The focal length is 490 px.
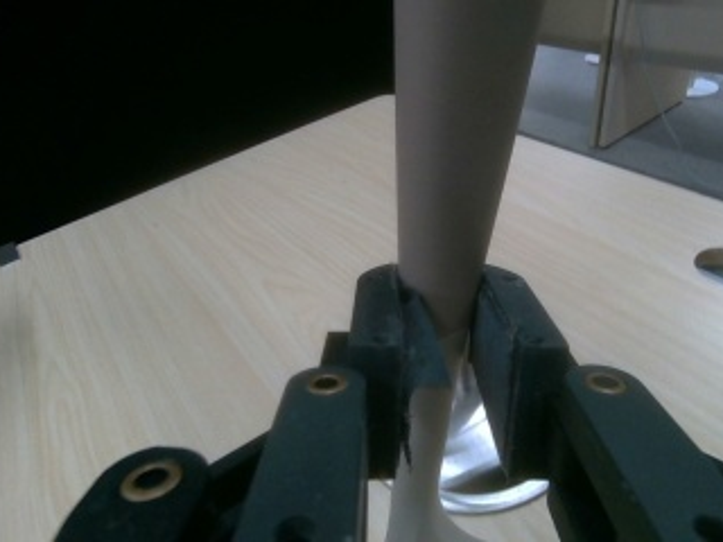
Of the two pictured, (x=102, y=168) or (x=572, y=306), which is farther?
(x=102, y=168)

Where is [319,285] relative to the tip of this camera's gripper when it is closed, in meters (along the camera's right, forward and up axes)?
(-0.051, 0.314, -0.006)

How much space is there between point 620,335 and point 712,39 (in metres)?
1.516

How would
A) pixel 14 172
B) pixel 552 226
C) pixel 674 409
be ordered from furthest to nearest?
pixel 14 172, pixel 552 226, pixel 674 409

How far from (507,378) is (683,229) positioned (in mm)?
416

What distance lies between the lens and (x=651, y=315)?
1.108 feet

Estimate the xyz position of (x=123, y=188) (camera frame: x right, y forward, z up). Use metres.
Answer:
(-0.337, 0.715, 0.117)

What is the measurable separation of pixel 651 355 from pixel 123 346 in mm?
396

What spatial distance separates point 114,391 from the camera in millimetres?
371

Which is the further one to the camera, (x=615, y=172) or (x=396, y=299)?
(x=615, y=172)

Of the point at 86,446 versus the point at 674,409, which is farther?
the point at 86,446

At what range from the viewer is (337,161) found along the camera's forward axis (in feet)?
1.965

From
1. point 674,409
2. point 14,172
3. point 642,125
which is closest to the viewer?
point 674,409

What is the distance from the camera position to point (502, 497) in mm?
259

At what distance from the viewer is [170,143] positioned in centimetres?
72.4

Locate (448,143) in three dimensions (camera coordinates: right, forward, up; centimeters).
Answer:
(1.2, 6.9, 1.8)

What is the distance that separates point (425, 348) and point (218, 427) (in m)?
0.282

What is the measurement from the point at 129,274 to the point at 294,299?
0.181 meters

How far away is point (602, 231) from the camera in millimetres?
416

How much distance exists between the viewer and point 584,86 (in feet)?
6.980

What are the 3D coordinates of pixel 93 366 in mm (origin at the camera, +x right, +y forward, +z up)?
(-209, 396, -75)

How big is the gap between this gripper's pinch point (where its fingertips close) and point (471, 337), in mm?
15

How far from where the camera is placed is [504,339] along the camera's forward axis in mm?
78

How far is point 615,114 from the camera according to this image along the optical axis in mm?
1743

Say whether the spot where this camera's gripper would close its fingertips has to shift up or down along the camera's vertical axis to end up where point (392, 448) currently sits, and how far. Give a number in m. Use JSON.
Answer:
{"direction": "down", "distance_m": 0.022}

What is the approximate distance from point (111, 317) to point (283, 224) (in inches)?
6.98

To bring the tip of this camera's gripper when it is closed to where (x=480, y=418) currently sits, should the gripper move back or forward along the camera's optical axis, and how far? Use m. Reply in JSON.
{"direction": "forward", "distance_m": 0.182}
